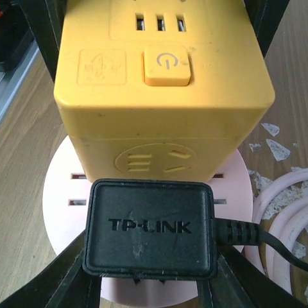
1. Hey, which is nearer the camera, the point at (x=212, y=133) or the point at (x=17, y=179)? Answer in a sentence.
The point at (x=212, y=133) is nearer.
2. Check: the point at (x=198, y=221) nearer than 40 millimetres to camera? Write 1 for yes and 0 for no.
0
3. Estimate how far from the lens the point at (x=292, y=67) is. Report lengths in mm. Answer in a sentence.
I'd say 203 millimetres.
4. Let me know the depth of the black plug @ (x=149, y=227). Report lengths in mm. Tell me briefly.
67 millimetres.
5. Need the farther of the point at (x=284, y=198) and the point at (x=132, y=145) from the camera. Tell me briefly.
Probably the point at (x=284, y=198).
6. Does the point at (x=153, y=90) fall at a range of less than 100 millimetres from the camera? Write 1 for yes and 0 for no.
1
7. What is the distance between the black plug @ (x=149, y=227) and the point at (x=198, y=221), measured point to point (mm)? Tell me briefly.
Close to 13 millimetres.
